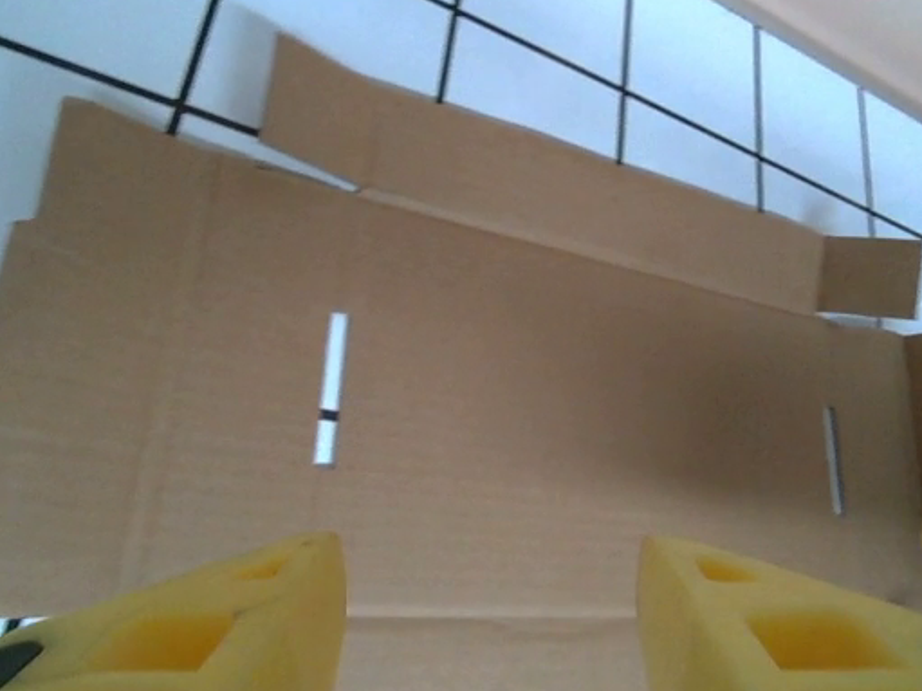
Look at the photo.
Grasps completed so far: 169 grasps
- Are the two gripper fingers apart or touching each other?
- Apart
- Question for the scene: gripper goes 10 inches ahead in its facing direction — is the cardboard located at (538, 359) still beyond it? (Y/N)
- N
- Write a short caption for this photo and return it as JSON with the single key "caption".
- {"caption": "Yellow gripper fingers above a sheet of cardboard on a tiled surface"}
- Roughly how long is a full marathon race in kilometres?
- About 42 kilometres
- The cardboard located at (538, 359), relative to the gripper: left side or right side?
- right
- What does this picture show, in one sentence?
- A view past two yellow gripper fingers onto a piece of brown cardboard lying over white tiles, with a white strip with a dark band and a thin grey strip on it.
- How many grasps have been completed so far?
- 169 grasps have been completed so far.
